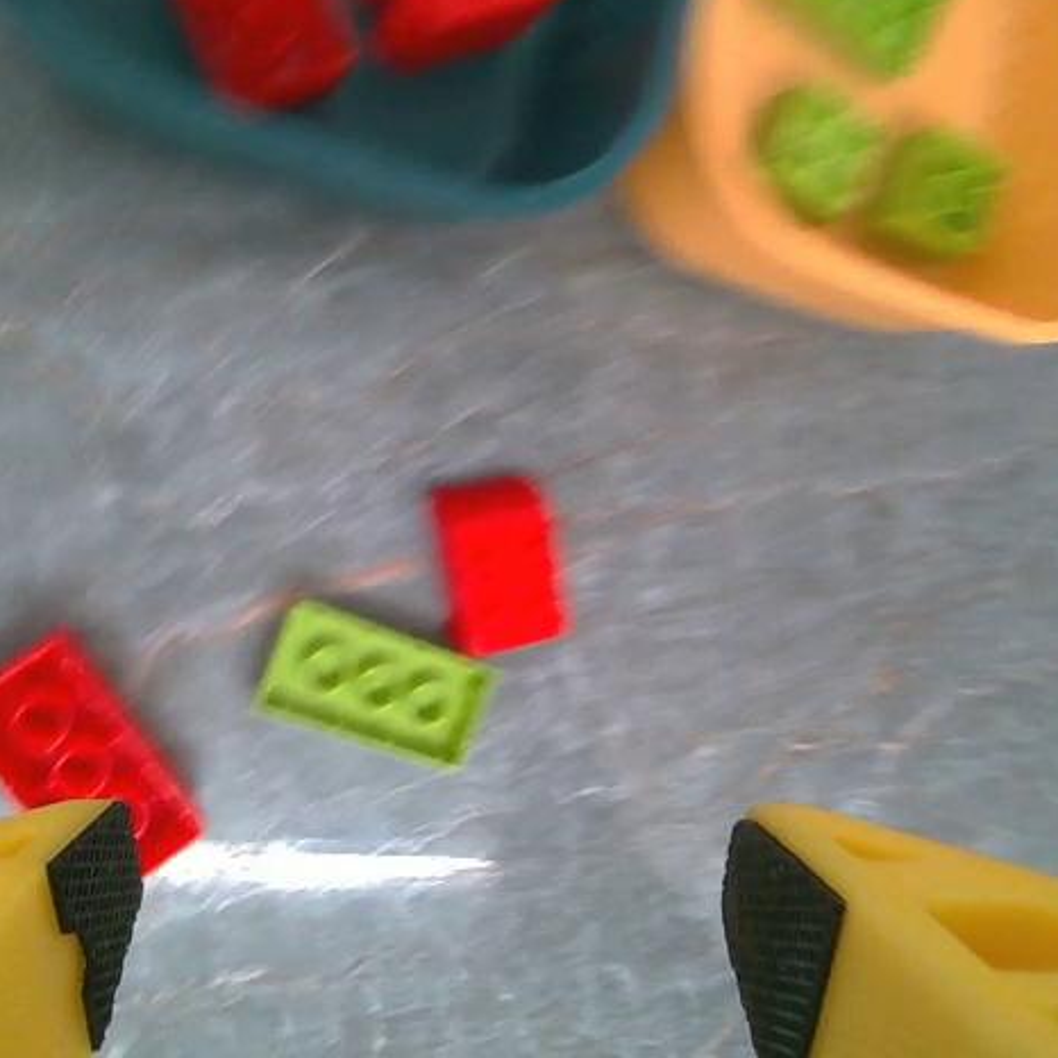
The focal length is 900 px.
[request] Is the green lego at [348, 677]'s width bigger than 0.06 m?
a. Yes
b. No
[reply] b
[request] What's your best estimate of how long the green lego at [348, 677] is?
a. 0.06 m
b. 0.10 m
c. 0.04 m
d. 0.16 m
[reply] a
